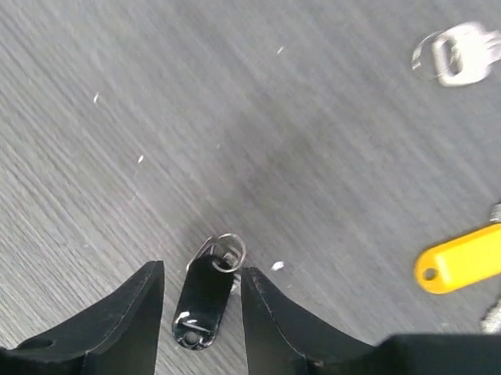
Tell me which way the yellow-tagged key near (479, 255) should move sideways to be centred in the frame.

Left

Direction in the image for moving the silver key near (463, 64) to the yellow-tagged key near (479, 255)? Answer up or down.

Down

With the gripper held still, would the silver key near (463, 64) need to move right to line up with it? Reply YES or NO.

NO

